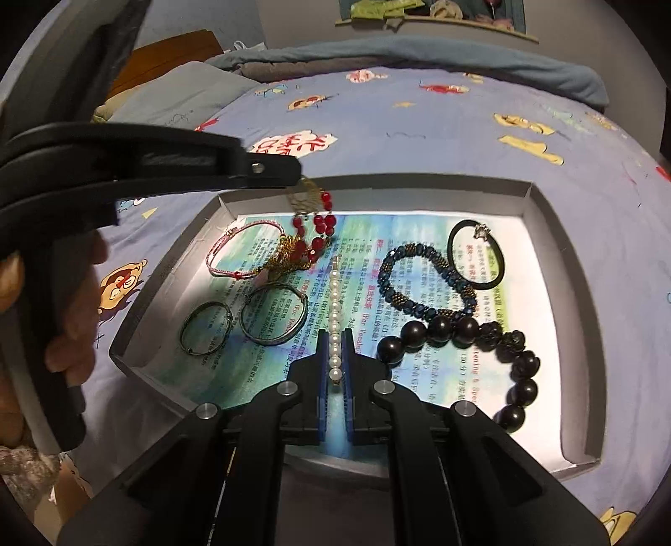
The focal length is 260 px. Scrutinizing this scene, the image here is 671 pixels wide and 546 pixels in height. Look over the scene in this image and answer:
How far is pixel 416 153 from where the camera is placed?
26.8 centimetres

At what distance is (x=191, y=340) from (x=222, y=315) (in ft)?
0.104

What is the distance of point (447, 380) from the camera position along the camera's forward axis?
0.378 feet

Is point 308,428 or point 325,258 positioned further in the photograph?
point 325,258

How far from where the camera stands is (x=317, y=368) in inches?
3.70

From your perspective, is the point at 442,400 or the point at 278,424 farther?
the point at 442,400

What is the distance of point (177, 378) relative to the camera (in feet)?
0.482

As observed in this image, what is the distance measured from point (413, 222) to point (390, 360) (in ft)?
0.369

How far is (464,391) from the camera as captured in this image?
10.9 cm

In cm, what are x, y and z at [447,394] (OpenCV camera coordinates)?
(5.8, 5.9, 11.0)

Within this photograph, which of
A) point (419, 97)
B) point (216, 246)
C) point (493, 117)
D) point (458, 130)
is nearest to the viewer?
point (216, 246)

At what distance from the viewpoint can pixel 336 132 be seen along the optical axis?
0.353 metres

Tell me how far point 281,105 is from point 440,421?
0.713 m

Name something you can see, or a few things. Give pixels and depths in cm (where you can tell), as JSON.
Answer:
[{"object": "grey tray", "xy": [558, 235]}, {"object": "black hair tie", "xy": [476, 261]}, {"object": "grey pillow", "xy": [185, 97], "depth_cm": 65.3}, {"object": "blue beaded bracelet", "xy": [420, 290]}, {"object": "pink cord bracelet", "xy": [235, 252]}, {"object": "dark wooden bead bracelet", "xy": [482, 336]}]

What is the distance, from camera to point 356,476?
0.248 ft

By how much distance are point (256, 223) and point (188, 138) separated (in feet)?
0.596

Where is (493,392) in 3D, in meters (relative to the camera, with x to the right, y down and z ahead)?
(0.082, 0.059, 0.102)

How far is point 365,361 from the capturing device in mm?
98
